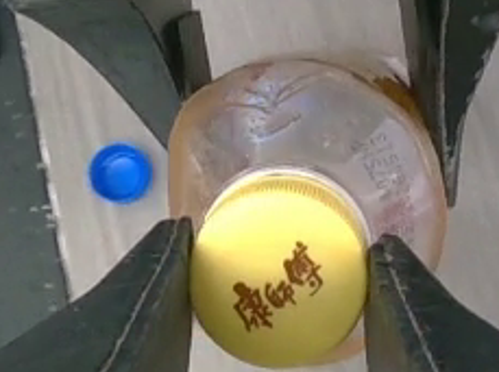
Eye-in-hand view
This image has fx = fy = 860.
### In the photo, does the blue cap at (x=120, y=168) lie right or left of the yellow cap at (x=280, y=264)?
Left.

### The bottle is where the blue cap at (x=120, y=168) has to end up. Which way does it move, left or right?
Right.

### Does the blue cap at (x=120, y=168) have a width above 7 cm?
No.

